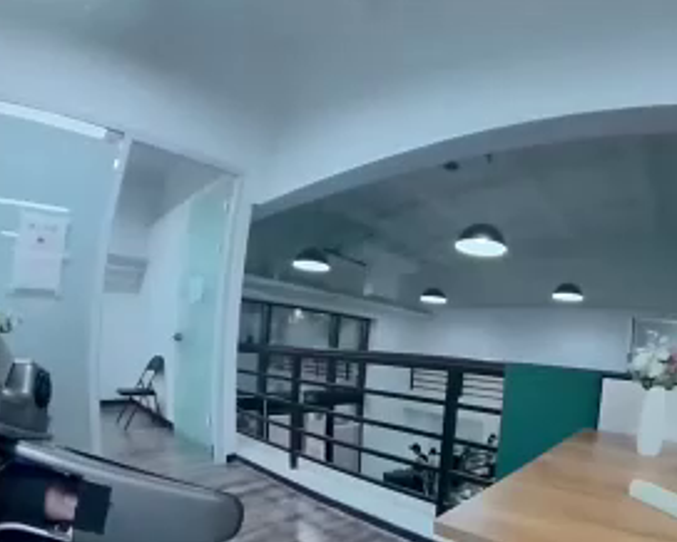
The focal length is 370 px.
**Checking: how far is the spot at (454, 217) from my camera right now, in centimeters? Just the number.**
529.3

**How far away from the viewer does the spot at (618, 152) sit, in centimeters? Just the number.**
313.4

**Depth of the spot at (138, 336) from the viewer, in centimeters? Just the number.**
507.2

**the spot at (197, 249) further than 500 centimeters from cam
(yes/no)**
No

